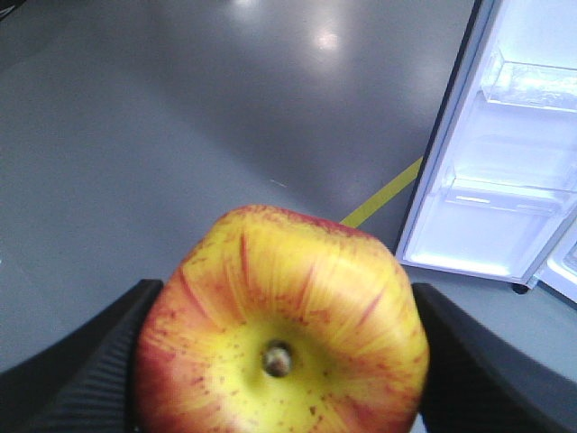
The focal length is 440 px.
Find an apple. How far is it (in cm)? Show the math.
Location: (283, 328)
Edges: (146, 318), (418, 318)
Span in the image = 418 - 146 = 272 px
Physical span: about 6.0 cm
Depth = focal length * physical span / span in the image = 440 * 6.0 / 272 = 9.7 cm
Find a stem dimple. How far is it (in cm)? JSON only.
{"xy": [277, 356], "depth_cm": 10.0}
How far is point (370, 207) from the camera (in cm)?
156.2
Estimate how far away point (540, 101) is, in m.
0.807
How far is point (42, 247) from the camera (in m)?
1.419
